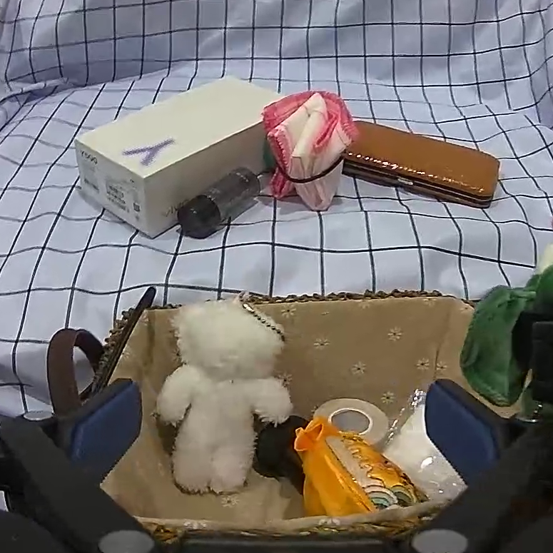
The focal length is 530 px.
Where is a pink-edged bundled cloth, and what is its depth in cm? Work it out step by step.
Position in the image: (310, 147)
Edges: (272, 156), (348, 147)
Apparent span = √((348 − 272)² + (156 − 147)²) = 77 px
True span ≈ 5.6 cm
Distance = focal length × true span ÷ apparent span = 530 × 5.6 ÷ 77 = 38.5 cm
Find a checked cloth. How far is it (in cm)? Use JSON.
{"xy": [423, 48], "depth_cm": 58.9}
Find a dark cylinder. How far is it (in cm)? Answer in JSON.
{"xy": [217, 210], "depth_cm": 38.2}
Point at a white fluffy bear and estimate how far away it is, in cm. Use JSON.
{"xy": [225, 394], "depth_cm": 28.9}
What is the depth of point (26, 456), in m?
0.079
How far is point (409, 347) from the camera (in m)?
0.346
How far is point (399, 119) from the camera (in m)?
0.553
